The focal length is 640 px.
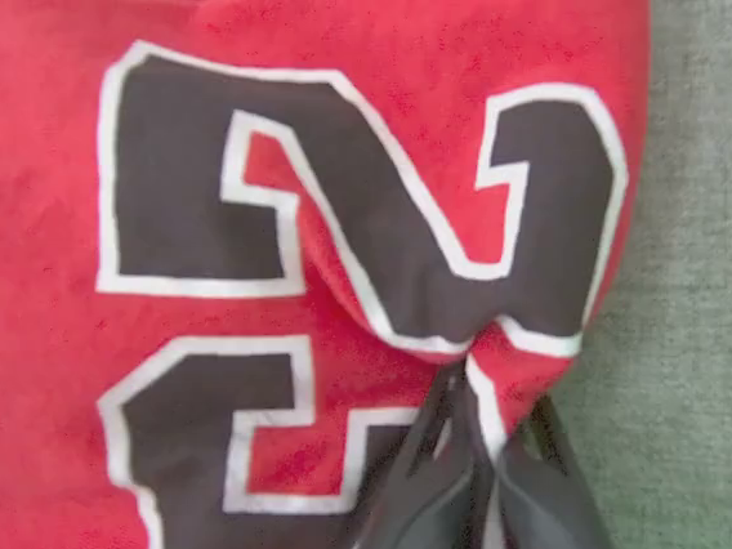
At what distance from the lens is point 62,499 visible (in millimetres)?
116

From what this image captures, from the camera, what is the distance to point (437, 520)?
0.067 m

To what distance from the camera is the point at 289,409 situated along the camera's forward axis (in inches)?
3.81

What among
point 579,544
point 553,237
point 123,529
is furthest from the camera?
point 123,529

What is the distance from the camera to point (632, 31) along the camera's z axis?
0.092 m

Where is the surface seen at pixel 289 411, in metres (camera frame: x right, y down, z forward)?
(-0.011, 0.020, 0.097)

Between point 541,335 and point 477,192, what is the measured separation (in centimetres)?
2.5

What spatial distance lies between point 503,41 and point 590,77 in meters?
0.016

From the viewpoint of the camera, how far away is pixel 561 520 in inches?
2.53

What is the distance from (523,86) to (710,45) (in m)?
0.032

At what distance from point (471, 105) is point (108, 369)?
68 mm

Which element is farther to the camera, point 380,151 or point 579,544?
point 380,151

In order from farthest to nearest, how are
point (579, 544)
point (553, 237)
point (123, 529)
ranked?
point (123, 529) → point (553, 237) → point (579, 544)

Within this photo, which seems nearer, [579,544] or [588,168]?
[579,544]

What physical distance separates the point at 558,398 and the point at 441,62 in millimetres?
57

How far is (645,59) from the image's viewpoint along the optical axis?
3.68 inches

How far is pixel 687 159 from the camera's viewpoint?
0.093 m

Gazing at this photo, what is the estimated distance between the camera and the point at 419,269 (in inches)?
3.78

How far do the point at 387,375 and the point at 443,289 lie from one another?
0.65 inches

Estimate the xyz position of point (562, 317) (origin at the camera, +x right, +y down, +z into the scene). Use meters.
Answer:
(0.026, 0.006, 0.082)

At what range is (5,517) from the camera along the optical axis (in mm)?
124

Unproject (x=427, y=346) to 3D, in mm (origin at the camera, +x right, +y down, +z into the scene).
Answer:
(9, 10, 92)
